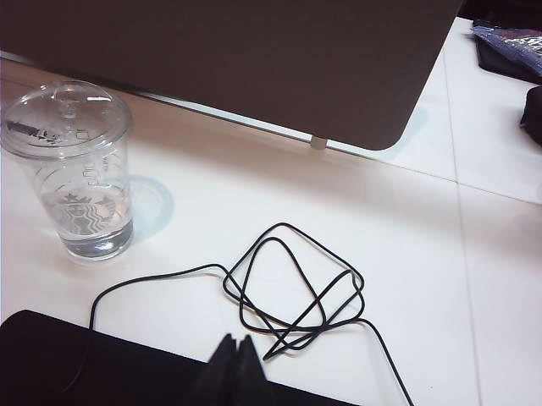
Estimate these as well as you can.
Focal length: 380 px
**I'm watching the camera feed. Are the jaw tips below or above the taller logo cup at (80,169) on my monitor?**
In the picture, the jaw tips are below the taller logo cup at (80,169).

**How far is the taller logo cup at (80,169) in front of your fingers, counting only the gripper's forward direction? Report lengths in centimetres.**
The taller logo cup at (80,169): 19.3 centimetres.

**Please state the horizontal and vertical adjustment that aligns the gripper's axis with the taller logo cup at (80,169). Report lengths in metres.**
Move the gripper 0.140 metres left and 0.048 metres down.

